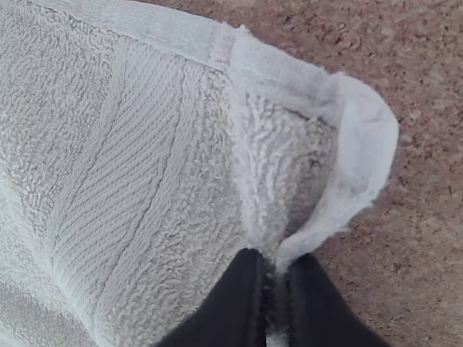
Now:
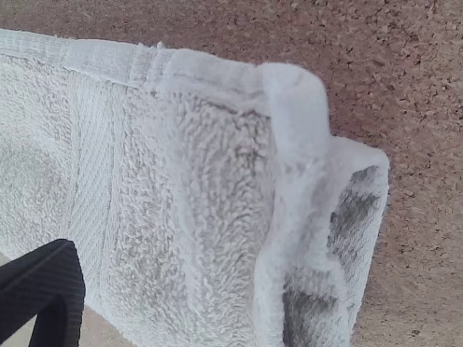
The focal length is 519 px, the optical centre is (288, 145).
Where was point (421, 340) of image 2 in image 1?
out of view
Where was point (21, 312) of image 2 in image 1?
on the gripper
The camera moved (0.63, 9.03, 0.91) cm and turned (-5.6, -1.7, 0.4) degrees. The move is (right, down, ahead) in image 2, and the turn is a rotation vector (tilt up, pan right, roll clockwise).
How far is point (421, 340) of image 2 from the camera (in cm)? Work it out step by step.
Match in image 1: out of view, so can't triangulate
Estimated depth ≈ 13.2 cm
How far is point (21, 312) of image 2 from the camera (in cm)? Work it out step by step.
Match in image 1: it moves with the camera, so can't triangulate
Estimated depth ≈ 7.1 cm
